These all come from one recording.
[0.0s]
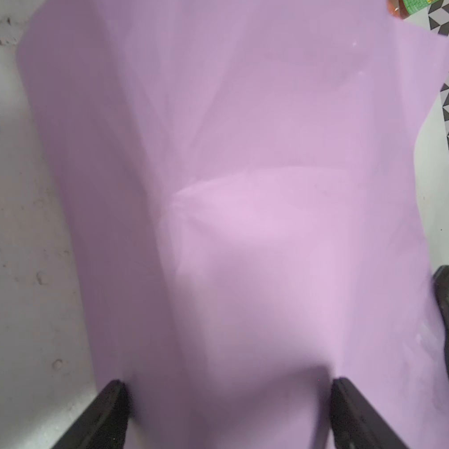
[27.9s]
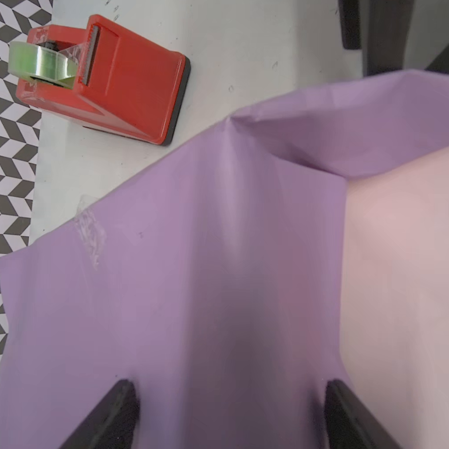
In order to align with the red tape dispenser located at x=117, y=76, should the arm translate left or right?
left
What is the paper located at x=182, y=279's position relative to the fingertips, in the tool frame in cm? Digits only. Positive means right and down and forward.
-0.8, -3.2, 0.8
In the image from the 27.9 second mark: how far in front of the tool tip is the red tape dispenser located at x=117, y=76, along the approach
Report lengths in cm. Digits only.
14.8
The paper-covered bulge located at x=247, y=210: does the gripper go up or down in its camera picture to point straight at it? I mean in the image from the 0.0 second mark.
up
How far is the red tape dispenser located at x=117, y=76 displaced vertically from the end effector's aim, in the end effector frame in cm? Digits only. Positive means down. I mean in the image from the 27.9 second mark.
-7.6
